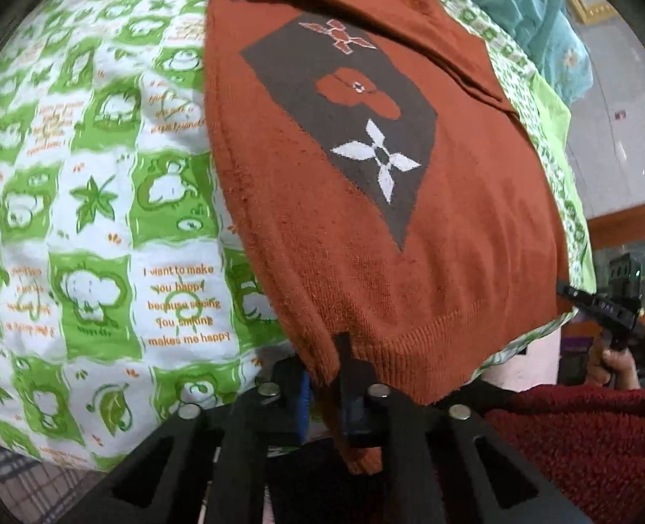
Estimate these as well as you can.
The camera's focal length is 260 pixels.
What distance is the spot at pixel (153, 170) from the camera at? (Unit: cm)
9.2 cm.
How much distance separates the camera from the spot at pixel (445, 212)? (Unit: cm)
16.1 cm.
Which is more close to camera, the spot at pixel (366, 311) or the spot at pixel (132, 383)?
The spot at pixel (132, 383).
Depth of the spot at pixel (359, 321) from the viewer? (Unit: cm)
11.8 cm.
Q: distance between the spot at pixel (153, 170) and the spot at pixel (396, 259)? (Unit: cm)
12.8 cm.
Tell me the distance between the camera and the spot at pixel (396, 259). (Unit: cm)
13.6 cm.
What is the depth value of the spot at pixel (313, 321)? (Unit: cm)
9.8 cm.
